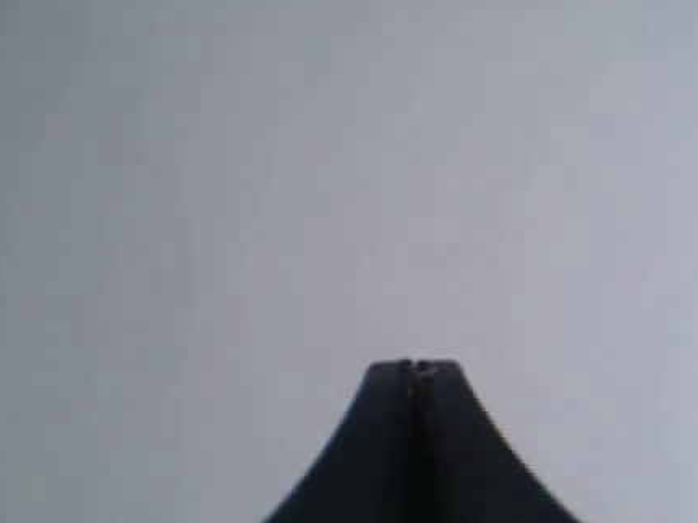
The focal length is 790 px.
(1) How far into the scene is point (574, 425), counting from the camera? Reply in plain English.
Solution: Around 484 mm.
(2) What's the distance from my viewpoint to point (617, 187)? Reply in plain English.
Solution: Looks like 467 mm.
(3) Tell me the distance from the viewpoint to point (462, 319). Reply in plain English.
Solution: 483 mm, roughly.
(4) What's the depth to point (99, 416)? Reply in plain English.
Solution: Roughly 508 mm.
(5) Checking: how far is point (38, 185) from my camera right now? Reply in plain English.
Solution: 492 mm from the camera.
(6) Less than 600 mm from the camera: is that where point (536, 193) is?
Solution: yes
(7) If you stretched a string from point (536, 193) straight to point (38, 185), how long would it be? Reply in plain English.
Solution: approx 299 mm
